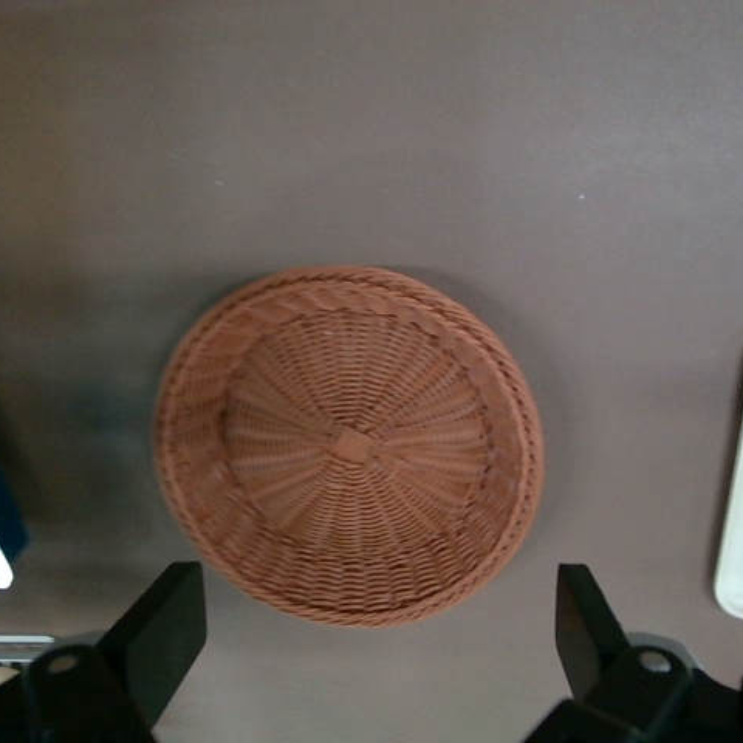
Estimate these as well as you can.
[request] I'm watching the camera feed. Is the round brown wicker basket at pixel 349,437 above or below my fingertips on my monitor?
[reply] above
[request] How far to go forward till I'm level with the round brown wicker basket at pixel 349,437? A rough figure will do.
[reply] 31 centimeters
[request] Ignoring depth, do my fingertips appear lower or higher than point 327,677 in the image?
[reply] higher
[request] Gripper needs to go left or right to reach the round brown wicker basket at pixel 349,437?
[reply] left
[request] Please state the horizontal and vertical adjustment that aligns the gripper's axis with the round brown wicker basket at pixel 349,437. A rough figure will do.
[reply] left 5 centimeters and down 5 centimeters
